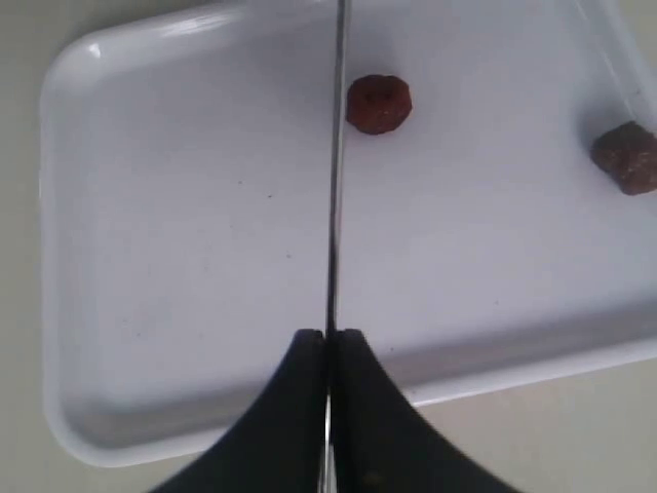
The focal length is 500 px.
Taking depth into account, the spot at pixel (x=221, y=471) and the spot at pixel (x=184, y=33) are 22 cm apart.
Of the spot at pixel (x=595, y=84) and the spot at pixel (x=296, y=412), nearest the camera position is the spot at pixel (x=296, y=412).
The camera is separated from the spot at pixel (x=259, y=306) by 20 cm.
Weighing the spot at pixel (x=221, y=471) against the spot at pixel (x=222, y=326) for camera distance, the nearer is the spot at pixel (x=221, y=471).
